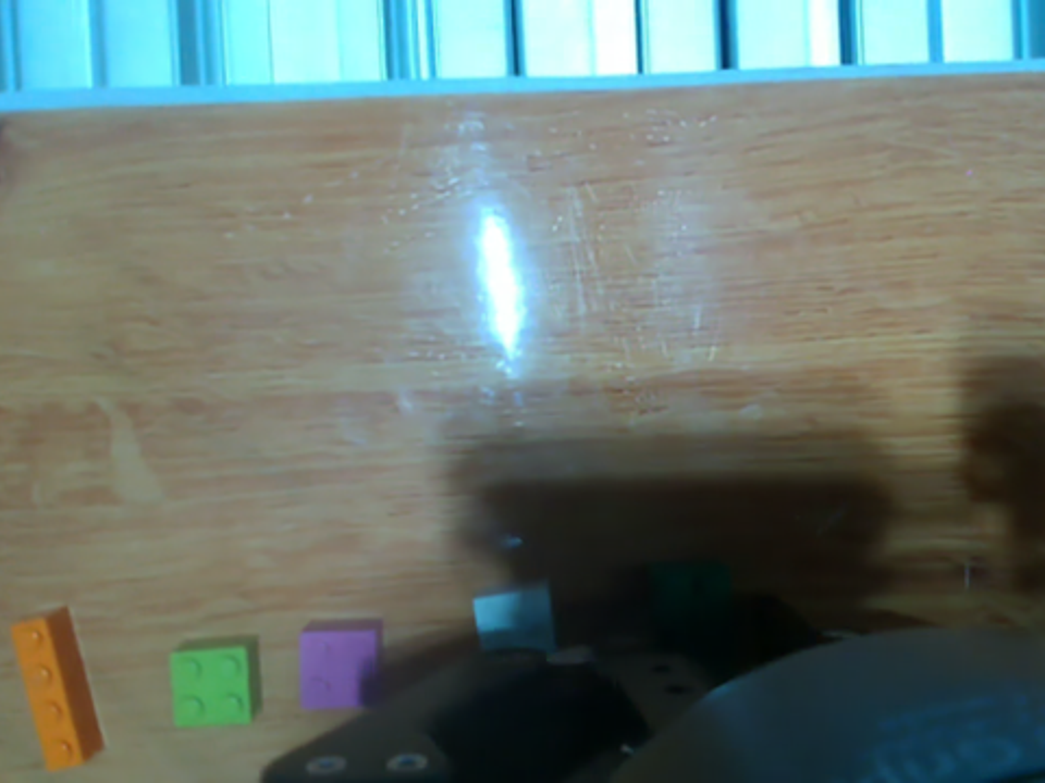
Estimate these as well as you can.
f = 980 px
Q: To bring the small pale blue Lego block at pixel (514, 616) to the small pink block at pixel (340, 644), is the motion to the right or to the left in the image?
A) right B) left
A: B
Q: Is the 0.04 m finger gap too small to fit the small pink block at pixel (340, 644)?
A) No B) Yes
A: A
